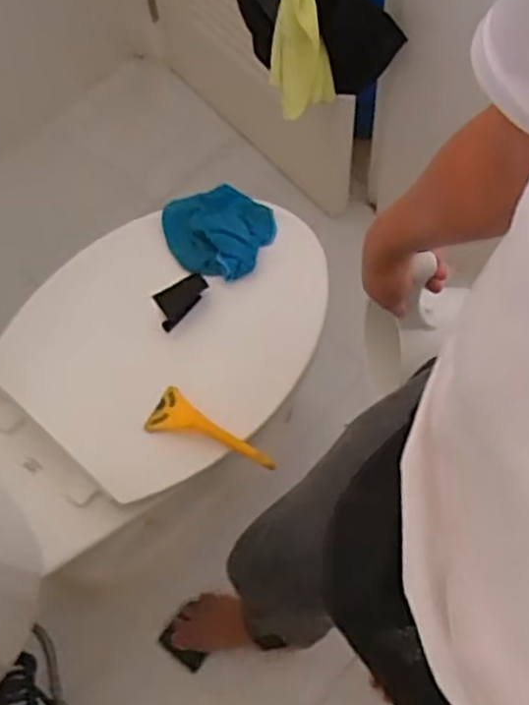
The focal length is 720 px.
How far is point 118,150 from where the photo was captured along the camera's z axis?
60.34 inches

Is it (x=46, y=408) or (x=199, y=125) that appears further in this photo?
(x=199, y=125)

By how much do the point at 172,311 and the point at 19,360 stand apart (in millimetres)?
196

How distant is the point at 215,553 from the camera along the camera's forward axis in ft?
4.051

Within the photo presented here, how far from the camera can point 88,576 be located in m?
1.177

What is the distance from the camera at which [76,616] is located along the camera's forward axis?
3.796 feet

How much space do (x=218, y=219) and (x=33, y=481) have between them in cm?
41.1

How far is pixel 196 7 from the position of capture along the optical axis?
4.748 feet

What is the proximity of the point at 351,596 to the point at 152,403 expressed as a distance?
54.5 cm

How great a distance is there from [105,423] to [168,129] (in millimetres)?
863

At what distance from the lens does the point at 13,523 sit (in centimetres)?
89.1

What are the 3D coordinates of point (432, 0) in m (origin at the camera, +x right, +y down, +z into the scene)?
(0.277, -0.582, 1.133)

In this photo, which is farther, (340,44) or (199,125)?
(199,125)

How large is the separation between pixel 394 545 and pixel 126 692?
873mm

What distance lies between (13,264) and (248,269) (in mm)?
739

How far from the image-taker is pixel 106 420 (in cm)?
91.6

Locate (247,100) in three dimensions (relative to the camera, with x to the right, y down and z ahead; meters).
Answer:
(-0.032, -0.539, 1.517)

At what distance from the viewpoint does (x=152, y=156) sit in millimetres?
1548

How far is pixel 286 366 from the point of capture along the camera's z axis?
931mm

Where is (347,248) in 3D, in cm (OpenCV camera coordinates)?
(16.6, -20.6, 138.3)
